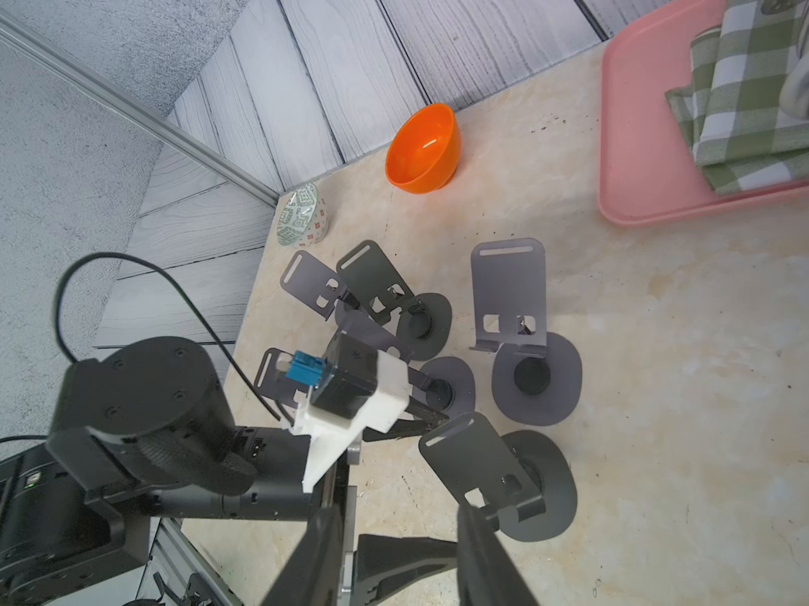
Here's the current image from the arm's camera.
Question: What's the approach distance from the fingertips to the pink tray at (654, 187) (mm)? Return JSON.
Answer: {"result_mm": 260}

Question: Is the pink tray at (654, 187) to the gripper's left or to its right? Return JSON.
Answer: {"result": "right"}

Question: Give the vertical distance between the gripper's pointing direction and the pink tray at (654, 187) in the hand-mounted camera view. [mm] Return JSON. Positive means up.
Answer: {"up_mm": 49}

